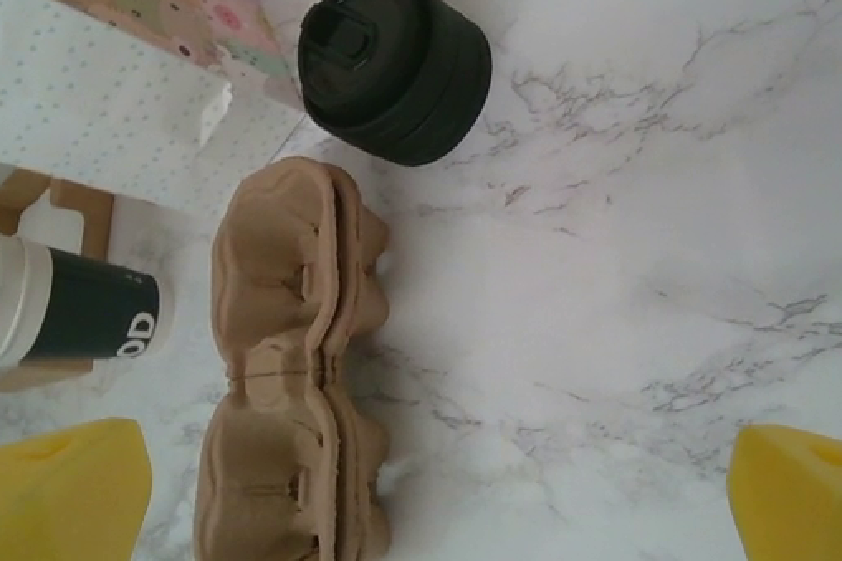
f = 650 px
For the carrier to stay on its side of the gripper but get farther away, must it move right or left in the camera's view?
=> Left.
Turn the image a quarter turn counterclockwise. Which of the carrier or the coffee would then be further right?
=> The carrier.
